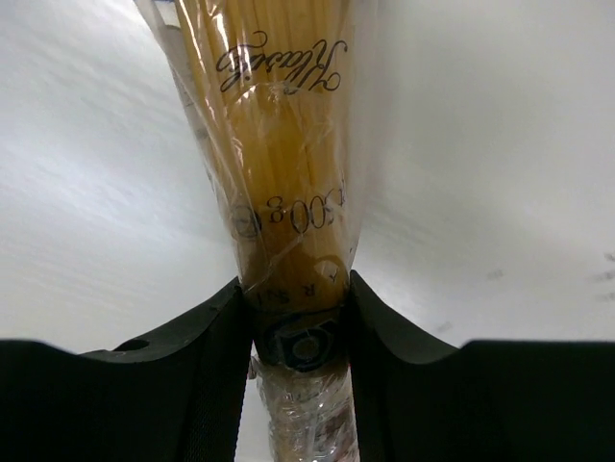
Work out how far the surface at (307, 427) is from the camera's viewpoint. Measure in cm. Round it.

14

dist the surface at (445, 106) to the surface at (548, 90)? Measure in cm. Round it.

4

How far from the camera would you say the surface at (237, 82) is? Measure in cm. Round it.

9

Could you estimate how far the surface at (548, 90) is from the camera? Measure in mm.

146

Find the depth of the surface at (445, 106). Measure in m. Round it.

0.15

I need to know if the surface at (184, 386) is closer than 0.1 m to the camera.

Yep

